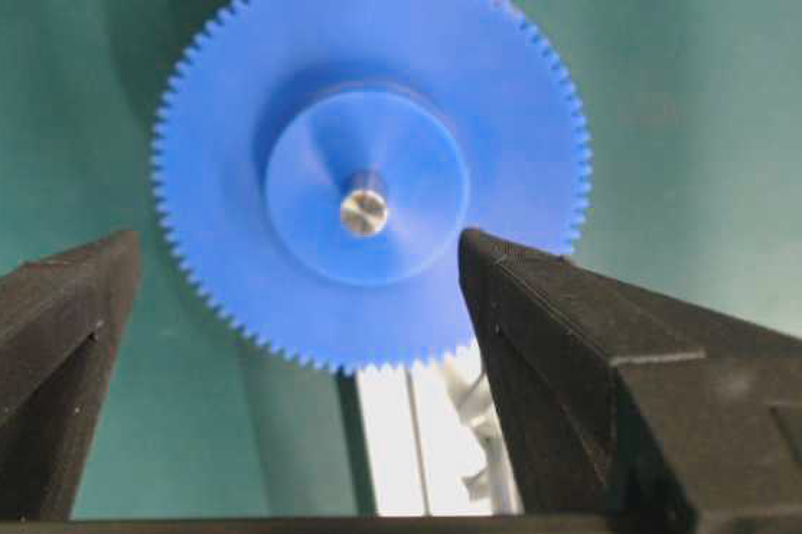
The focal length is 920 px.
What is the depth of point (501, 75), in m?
0.261
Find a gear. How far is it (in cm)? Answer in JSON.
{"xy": [413, 172], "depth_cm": 26.1}
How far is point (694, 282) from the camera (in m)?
0.333
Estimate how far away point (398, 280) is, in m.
0.275
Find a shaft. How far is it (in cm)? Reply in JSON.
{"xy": [364, 211], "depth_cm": 25.3}
